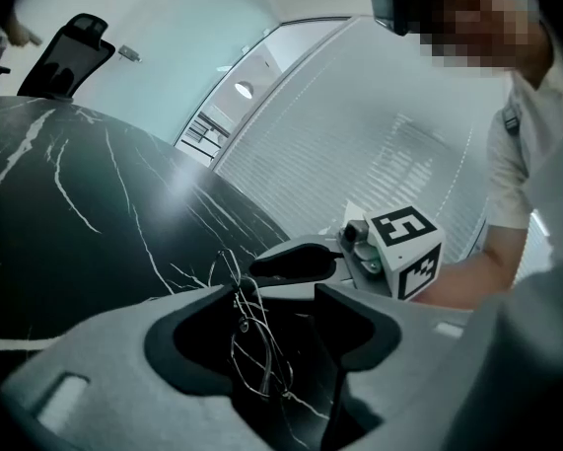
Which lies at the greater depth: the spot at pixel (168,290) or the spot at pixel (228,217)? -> The spot at pixel (228,217).
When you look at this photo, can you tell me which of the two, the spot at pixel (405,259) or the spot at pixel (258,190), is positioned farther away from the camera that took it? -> The spot at pixel (258,190).
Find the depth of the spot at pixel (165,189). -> 20.5cm.
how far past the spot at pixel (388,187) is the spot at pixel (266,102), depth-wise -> 25.1cm.
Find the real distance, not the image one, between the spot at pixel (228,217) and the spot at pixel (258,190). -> 35.5cm.
